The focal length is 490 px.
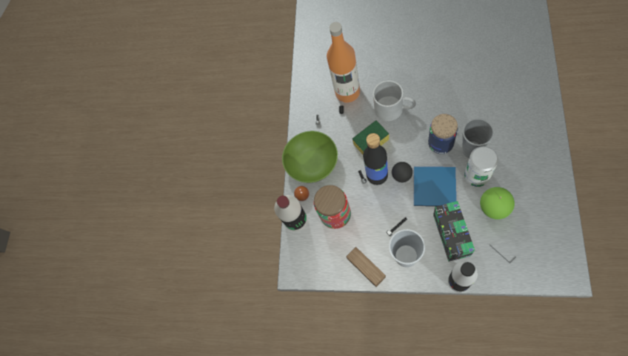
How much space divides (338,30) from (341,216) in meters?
0.45

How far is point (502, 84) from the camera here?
1.38 meters

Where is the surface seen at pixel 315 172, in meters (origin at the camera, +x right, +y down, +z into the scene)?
(0.005, -0.016, 1.373)

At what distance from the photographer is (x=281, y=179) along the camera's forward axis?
7.460ft

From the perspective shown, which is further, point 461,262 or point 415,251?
point 415,251

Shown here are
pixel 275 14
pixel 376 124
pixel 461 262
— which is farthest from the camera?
pixel 275 14

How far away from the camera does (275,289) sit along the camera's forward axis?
2096 mm

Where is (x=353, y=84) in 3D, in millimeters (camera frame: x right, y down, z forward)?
(111, -260, 1366)

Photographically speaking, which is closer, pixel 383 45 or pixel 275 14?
pixel 383 45

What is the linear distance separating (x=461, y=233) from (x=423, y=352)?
0.92 meters

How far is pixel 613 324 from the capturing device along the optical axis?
184.3 centimetres

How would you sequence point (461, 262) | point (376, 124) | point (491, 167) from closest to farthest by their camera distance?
point (461, 262) → point (491, 167) → point (376, 124)

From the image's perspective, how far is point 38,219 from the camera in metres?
2.41

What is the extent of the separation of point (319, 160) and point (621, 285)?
1.36 m

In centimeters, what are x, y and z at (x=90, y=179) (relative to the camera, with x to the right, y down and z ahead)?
(-111.9, 0.9, 244.2)

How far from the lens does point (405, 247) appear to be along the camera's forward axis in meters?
1.26

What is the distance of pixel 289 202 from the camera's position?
47.26 inches

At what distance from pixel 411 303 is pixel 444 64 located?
100.9 cm

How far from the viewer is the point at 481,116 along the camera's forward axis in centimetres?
135.7

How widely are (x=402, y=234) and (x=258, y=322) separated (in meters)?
1.09

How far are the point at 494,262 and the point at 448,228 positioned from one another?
15.2cm

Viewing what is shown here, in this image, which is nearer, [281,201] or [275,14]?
[281,201]

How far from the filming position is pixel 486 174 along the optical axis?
120.1 cm
